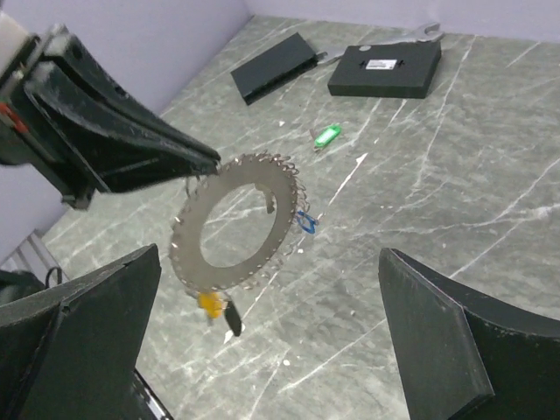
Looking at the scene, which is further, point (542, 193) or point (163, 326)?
point (163, 326)

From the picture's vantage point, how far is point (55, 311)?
86mm

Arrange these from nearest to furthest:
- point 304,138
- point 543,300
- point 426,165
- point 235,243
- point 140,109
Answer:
point 140,109
point 543,300
point 426,165
point 235,243
point 304,138

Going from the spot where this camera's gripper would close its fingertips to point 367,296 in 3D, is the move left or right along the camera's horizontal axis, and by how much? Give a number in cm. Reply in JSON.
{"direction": "right", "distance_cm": 10.6}

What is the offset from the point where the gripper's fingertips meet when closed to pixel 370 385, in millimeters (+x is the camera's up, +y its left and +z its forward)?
(-162, -97, 239)

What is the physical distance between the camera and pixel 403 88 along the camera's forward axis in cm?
57.1

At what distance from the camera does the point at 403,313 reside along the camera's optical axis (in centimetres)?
11.7

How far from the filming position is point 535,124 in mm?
473

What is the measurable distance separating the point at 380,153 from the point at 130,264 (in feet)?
1.553

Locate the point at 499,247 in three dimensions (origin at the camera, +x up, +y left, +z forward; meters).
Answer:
(-0.041, -0.241, 0.412)

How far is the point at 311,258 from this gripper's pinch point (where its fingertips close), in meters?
0.353

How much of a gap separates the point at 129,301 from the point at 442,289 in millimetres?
92

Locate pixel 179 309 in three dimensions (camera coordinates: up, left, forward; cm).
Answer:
(-13.9, 14.1, 53.5)

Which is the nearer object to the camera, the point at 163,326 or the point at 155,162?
the point at 155,162

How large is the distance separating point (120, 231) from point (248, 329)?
335 mm

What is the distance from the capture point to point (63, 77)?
21.5cm

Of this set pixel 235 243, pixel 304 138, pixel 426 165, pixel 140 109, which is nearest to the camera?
pixel 140 109

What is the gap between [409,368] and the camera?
114 millimetres

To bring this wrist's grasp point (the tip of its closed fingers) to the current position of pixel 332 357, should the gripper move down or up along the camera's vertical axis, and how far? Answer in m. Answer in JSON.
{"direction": "down", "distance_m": 0.145}

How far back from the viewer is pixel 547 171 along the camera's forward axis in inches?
17.10

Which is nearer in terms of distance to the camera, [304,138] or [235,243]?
[235,243]

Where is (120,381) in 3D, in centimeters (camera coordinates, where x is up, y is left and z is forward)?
(-5.1, 4.7, 11.3)

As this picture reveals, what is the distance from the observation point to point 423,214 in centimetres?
46.7

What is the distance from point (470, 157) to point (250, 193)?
1.041 feet

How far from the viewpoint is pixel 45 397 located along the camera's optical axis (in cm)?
7.8

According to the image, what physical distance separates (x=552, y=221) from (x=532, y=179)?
0.059 m

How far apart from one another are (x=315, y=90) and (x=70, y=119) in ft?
1.697
